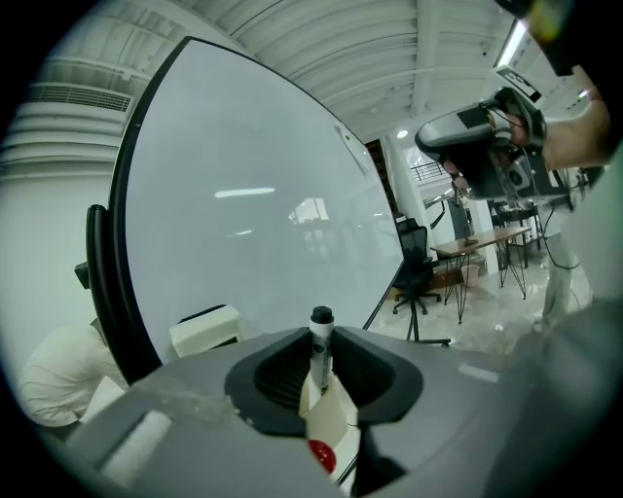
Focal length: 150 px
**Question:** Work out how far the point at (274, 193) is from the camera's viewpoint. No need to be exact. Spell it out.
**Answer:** Twenty-two centimetres.

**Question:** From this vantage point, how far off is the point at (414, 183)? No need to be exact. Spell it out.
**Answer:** One hundred ninety-four centimetres.

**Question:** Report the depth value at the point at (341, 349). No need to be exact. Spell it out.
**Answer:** Nine centimetres.

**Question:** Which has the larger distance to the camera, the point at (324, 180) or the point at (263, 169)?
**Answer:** The point at (324, 180).

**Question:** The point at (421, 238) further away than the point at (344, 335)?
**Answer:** Yes.

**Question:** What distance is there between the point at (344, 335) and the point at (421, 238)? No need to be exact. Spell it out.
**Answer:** Two hundred thirteen centimetres.

